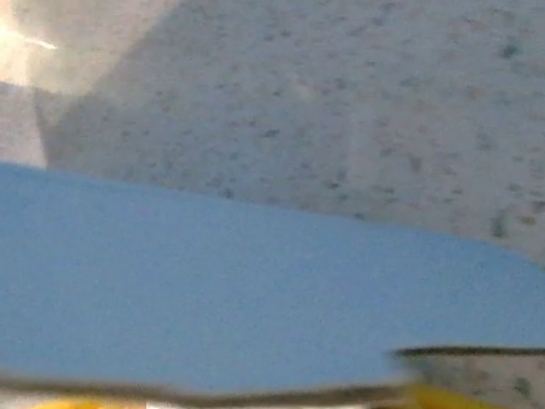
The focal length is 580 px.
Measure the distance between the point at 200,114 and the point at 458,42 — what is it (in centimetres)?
10.9

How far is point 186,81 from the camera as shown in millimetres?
227

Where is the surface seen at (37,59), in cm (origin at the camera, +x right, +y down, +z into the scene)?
(-16.4, -10.1, 39.4)

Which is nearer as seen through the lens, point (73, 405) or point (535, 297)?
point (73, 405)

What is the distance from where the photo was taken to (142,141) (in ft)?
0.825

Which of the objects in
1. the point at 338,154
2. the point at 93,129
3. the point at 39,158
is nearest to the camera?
the point at 338,154

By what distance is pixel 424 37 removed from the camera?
13.9 cm

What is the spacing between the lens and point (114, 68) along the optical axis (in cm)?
28.5

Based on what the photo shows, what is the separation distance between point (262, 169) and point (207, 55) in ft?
0.196

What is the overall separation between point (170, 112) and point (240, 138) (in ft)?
0.171

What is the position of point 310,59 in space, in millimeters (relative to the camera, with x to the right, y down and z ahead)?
(11, -43, 170)

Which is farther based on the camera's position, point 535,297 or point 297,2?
point 297,2

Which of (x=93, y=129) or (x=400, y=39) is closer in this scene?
(x=400, y=39)

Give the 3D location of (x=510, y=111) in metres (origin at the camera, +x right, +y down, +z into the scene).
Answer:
(0.049, -0.019, 0.120)

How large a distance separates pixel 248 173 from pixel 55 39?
24.3 cm

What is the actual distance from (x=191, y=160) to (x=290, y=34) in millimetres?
64

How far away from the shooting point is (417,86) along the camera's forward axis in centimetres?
13.9

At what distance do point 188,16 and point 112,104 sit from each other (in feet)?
0.240

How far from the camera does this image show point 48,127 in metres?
0.360

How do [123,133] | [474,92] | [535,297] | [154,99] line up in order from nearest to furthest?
[535,297], [474,92], [154,99], [123,133]

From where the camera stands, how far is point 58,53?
359 mm

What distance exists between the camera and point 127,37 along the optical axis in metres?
0.276

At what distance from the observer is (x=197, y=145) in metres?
0.216
